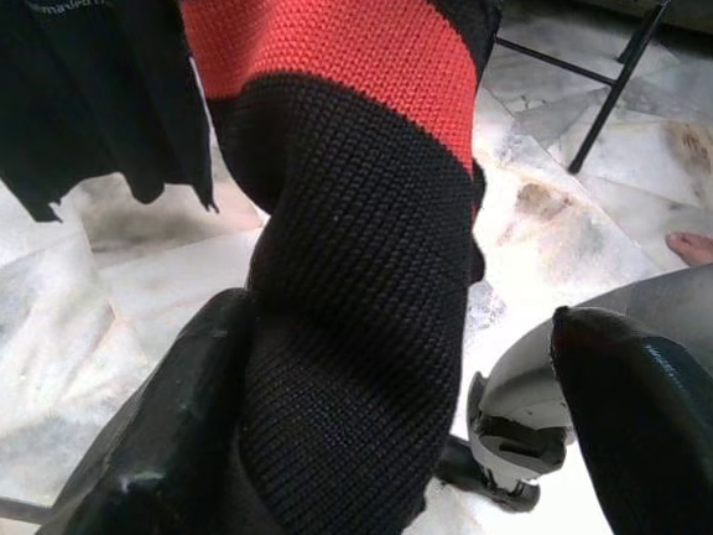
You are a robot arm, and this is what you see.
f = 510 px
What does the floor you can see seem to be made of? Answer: It seems to be made of pieces of pale marble or similar stone.
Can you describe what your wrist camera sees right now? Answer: A black and red knitted item hangs in front of me, close to the dark fingers at the edges of my view. To the left there is a dark cloth with a ragged lower edge. Below is a pale floor with irregular stone-like pieces, with thin dark metal legs near the top right and part of a bare foot at the right edge.
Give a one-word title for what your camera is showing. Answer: Knitwear
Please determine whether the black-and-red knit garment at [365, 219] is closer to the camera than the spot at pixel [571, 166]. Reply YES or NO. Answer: YES
